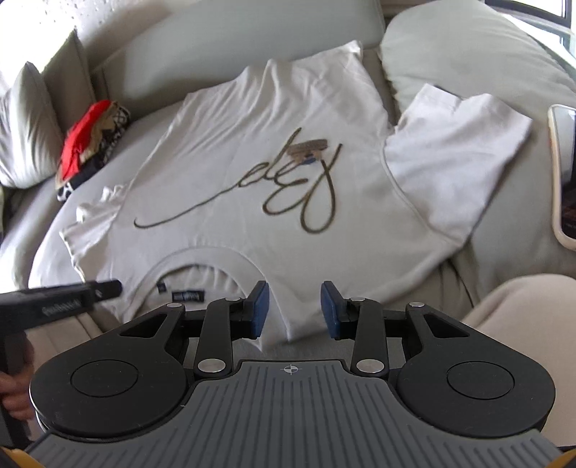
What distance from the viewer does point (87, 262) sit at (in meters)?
0.28

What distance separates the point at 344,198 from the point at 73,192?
713mm

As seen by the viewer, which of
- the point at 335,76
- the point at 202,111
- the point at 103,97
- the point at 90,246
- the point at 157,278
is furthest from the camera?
the point at 103,97

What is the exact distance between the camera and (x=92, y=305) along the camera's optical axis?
16.4 centimetres

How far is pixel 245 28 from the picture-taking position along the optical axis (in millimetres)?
497

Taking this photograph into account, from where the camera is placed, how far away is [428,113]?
252 mm

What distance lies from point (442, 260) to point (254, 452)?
189 mm

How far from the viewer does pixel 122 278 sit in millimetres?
250

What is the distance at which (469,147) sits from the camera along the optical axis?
194 mm

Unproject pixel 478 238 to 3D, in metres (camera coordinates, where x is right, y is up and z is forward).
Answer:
(0.148, -0.007, 0.177)

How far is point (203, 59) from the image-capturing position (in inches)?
22.03

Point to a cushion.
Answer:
[25,133]

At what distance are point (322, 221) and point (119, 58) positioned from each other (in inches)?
34.88

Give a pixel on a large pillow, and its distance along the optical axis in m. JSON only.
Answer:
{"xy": [468, 61], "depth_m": 0.248}

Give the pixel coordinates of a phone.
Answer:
(562, 173)

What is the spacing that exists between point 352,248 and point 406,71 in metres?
0.32

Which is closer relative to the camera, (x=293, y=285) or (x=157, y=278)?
(x=293, y=285)

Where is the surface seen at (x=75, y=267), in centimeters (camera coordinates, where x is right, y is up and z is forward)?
(-29.8, -5.1, 27.0)

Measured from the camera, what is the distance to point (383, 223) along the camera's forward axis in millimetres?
207

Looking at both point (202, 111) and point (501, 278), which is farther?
point (202, 111)
